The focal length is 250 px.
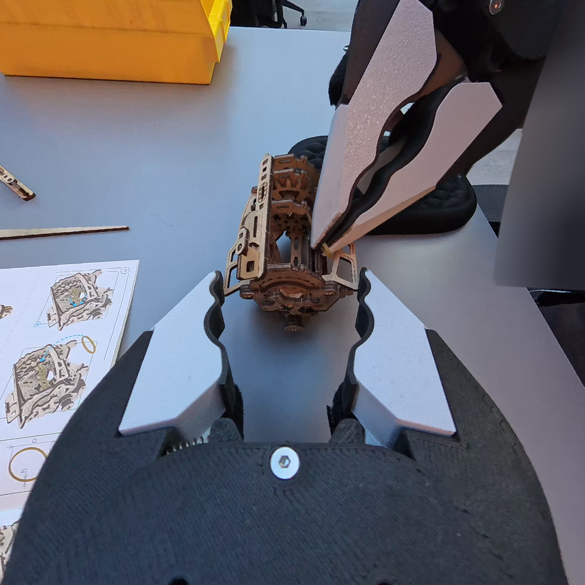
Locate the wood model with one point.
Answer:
(287, 253)

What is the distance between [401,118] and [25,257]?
286mm

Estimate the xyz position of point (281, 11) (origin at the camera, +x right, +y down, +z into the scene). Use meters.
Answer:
(-0.065, -1.682, 1.471)

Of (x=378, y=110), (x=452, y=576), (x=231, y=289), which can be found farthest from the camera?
(x=231, y=289)

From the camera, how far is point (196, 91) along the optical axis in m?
0.326

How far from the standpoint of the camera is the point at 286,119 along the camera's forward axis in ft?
1.004

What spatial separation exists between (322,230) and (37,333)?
199 mm

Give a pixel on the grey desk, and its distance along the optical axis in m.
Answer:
[158,142], 0.271 m

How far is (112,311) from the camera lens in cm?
17.5

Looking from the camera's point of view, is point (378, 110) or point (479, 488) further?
point (378, 110)

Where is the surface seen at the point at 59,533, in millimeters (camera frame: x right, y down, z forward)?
(-42, 44, 45)

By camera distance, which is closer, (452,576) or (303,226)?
(452,576)

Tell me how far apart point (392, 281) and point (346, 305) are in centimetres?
4.7

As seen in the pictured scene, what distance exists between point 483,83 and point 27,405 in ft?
0.936

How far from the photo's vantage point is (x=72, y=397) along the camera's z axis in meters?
0.146

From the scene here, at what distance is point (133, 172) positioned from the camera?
24.6 centimetres

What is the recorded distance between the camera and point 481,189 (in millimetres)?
439

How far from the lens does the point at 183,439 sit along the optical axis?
64mm

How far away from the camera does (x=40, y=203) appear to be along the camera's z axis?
0.724ft
